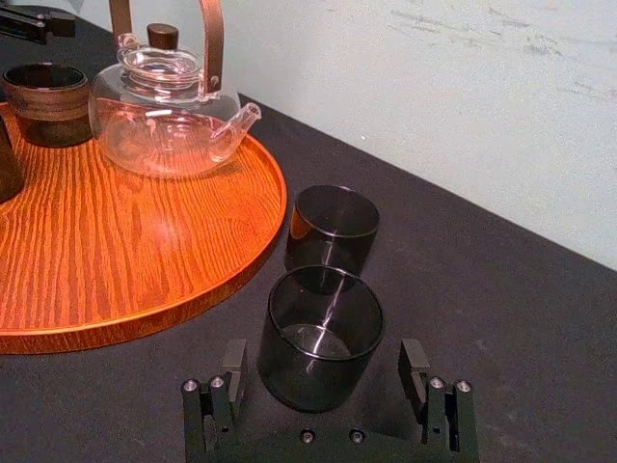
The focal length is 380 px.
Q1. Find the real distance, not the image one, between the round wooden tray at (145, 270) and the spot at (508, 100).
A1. 382 mm

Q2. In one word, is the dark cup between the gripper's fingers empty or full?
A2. Empty

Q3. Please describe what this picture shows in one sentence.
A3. The picture shows a black gripper with its fingers on either side of a dark glass cup, with another dark cup behind it and a round wooden tray bearing a clear teapot and other cups on a dark surface next to a pale wall.

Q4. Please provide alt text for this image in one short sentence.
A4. A robotic gripper is positioned around a dark cup beside a wooden tray holding a glass teapot.

